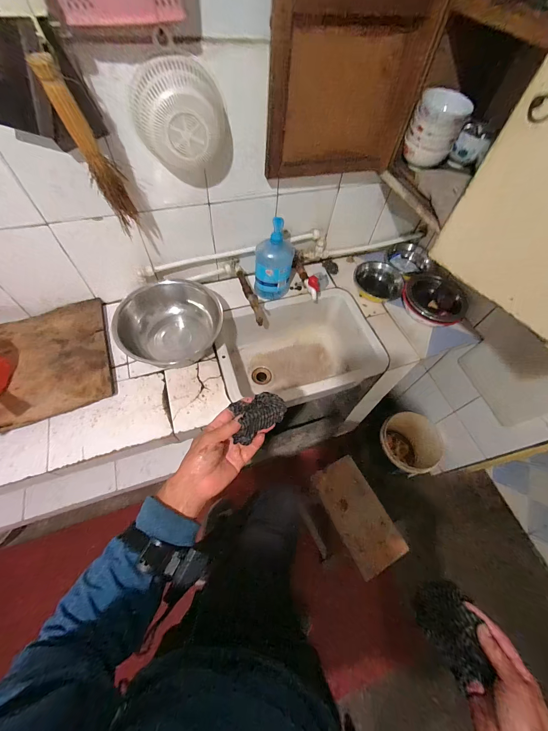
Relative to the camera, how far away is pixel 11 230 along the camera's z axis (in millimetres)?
737

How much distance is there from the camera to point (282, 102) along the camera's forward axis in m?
0.629

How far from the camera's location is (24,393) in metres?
0.767

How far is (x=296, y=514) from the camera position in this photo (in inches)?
50.28

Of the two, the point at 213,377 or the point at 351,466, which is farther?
the point at 351,466

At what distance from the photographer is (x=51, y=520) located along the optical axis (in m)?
1.233

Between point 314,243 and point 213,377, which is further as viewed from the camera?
point 314,243

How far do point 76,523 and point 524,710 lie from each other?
153.6cm

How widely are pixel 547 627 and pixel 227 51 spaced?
2147 mm

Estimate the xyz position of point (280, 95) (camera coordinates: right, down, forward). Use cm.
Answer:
(1.4, -58.9, 61.8)

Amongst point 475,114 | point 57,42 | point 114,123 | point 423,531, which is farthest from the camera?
point 423,531

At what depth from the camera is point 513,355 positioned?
930mm

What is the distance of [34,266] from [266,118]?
0.764m

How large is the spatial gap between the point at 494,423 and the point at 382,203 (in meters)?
0.892

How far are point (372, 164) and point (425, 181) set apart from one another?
0.157 m

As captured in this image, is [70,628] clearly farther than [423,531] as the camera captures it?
No

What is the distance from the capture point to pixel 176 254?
2.974 feet

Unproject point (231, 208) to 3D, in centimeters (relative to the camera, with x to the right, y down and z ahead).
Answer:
(-12.5, -46.4, 83.8)

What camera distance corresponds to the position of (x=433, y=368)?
1249 mm

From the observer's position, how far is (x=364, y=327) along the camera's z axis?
0.987m

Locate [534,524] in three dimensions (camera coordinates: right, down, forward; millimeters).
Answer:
(1252, 767, 1366)

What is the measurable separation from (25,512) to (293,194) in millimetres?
1416

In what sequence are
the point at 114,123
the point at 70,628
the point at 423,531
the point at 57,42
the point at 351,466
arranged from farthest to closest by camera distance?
the point at 423,531 > the point at 351,466 > the point at 114,123 > the point at 57,42 > the point at 70,628
